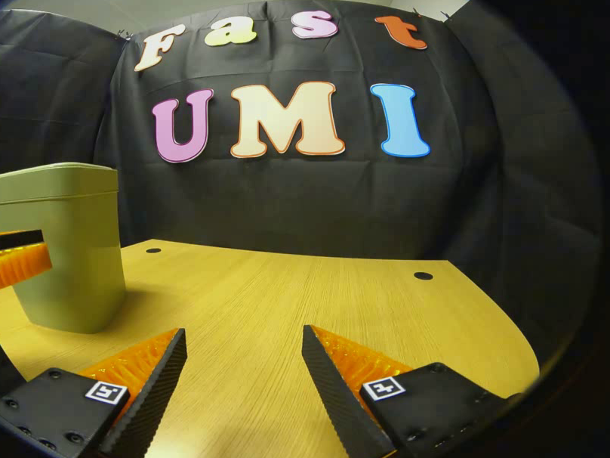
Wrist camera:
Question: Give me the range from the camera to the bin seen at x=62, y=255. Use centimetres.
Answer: Approximately 19.2 cm.

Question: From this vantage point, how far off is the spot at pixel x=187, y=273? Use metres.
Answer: Approximately 0.524 m.

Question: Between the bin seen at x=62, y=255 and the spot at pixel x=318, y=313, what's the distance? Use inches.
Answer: Approximately 15.6 in.

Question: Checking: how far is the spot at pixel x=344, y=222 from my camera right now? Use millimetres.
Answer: Approximately 743 mm.

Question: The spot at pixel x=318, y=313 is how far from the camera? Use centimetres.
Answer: Approximately 38.9 cm.

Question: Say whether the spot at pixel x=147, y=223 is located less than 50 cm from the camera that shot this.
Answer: No.

